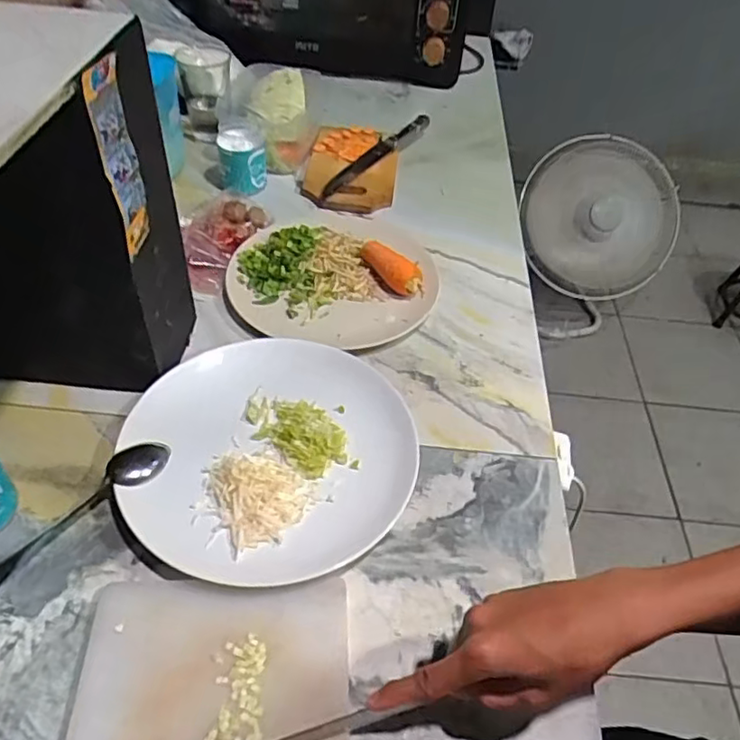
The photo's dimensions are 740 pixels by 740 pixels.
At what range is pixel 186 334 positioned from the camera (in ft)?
2.217

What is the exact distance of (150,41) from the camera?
0.930 m

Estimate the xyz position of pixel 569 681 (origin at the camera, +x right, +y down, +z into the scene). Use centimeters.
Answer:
(12.0, 18.7, 37.3)

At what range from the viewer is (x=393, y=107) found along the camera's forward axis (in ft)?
3.607

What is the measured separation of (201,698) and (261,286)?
1.446ft

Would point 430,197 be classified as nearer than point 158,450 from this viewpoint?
No

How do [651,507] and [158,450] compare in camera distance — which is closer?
[158,450]

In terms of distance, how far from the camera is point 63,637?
0.468m

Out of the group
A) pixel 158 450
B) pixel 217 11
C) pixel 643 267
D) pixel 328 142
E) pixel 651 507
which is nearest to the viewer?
pixel 158 450

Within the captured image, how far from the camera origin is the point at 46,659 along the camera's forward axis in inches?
17.97

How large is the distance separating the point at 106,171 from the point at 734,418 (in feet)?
5.862

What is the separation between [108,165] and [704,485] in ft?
5.269

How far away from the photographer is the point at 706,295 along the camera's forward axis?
1.955 metres

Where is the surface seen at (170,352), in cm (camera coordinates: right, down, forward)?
(-20.1, -1.8, 62.4)

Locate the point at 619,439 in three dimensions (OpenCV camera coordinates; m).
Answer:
(0.677, 0.187, 1.683)

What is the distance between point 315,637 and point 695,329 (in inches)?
70.15

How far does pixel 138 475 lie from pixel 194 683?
0.612 feet

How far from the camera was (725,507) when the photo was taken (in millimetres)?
1538

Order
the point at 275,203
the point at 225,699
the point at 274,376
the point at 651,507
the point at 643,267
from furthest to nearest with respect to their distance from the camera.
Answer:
1. the point at 643,267
2. the point at 651,507
3. the point at 275,203
4. the point at 274,376
5. the point at 225,699

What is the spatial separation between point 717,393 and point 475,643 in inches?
66.12

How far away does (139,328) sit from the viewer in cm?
56.3

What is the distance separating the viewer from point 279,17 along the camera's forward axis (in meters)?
1.062

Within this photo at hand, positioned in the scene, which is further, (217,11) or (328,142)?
(217,11)
